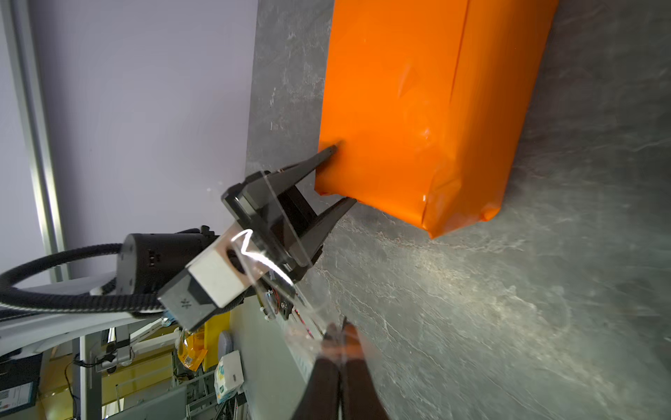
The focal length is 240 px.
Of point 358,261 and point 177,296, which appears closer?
point 177,296

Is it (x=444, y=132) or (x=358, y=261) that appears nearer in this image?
(x=444, y=132)

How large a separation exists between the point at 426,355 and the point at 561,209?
0.532 feet

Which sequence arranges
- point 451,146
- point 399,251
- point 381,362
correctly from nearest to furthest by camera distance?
point 451,146 < point 399,251 < point 381,362

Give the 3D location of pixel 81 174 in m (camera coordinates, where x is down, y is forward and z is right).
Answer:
(-0.056, 0.515, -0.566)

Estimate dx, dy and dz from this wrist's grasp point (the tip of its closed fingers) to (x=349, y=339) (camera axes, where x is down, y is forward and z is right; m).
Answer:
(-0.006, -0.012, 0.005)

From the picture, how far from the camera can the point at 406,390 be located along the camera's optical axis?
24.2 cm

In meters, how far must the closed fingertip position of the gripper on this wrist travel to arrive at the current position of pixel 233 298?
0.075

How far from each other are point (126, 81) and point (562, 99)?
71.9cm

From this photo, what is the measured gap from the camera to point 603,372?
0.439 feet

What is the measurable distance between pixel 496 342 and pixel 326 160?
0.611ft

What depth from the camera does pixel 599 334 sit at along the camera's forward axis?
0.442 feet

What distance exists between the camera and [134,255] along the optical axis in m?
0.196

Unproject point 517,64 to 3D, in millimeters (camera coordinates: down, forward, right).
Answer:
(-70, 128, 97)

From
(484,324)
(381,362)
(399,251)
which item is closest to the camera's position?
(484,324)

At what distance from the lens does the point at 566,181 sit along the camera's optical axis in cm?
14.4

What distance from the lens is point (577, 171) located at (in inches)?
5.51

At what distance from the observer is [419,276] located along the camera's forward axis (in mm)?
227

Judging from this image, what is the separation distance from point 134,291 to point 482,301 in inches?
11.02

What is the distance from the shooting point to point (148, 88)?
527 millimetres

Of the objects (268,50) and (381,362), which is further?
(268,50)

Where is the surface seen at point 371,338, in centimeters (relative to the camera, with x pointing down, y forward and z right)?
(15.2, 28.2, 3.8)

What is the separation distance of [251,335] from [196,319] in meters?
0.603

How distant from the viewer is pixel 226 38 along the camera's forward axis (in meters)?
0.568

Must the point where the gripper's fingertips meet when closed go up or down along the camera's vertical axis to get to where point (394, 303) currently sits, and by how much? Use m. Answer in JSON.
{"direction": "down", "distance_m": 0.051}

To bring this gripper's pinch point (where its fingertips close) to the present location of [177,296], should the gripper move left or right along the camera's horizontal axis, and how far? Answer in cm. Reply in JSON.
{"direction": "left", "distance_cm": 9.2}

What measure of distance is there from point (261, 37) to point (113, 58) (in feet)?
0.992
